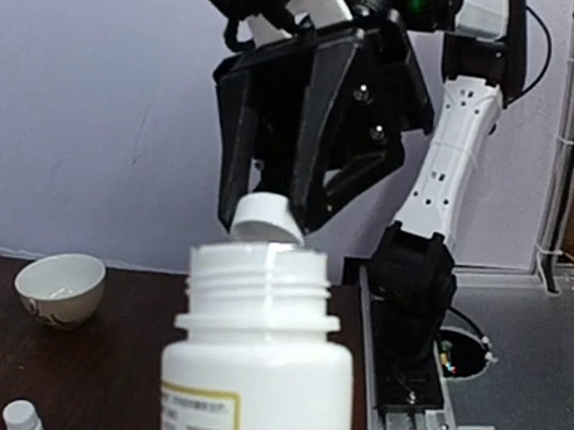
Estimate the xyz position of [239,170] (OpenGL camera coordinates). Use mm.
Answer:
(-20, 19, -211)

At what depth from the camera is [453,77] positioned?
21.01 inches

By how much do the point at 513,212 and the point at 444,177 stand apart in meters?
0.272

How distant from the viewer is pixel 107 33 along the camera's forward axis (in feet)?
2.182

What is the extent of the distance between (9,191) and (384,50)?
0.761 meters

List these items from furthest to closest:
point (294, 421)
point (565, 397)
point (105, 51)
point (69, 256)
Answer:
point (105, 51) > point (69, 256) > point (565, 397) > point (294, 421)

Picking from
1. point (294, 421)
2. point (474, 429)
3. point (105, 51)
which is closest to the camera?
point (294, 421)

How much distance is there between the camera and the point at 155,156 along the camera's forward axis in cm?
72.7

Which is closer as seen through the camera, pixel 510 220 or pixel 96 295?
pixel 96 295

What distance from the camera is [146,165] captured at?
0.733 metres

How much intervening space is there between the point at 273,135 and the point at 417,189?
298 millimetres

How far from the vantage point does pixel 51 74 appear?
0.694 metres

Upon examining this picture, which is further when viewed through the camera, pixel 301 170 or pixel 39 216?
pixel 39 216

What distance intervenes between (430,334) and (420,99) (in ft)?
1.134

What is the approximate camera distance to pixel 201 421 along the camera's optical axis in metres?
0.071

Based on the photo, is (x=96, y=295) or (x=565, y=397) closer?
(x=565, y=397)

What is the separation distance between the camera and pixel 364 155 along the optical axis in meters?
0.226

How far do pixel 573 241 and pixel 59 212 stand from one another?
2.784 ft

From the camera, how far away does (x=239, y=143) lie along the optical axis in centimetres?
21.6

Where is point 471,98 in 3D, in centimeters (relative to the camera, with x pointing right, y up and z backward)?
(20.1, 12.6, -51.5)

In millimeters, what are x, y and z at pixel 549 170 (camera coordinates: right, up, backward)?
(387, 65, -676)

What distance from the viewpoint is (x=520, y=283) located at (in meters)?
0.702

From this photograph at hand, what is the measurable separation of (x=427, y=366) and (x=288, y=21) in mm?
430
